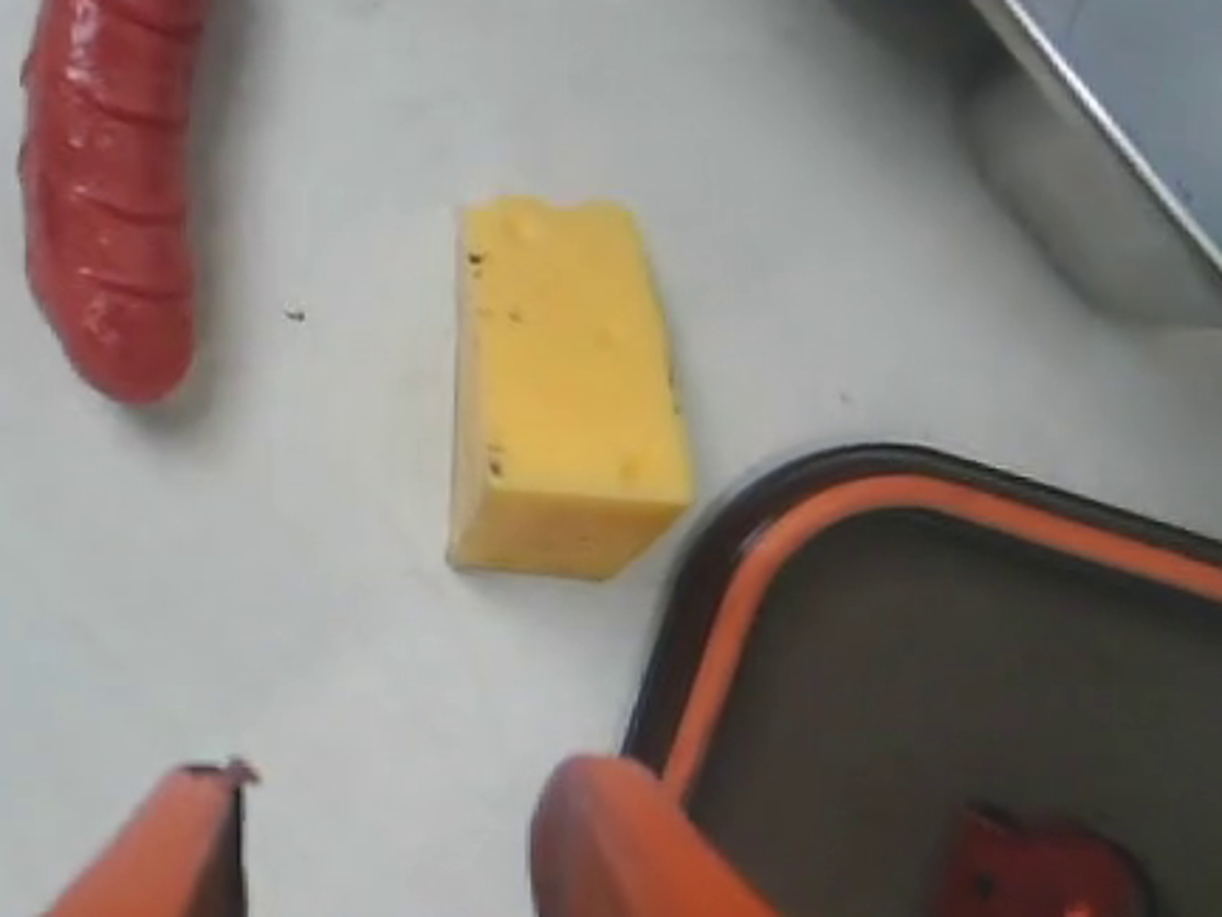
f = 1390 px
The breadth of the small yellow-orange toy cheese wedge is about 0.039 m.
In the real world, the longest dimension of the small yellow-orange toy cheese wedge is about 0.069 m.
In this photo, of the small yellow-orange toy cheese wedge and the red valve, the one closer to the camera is the small yellow-orange toy cheese wedge.
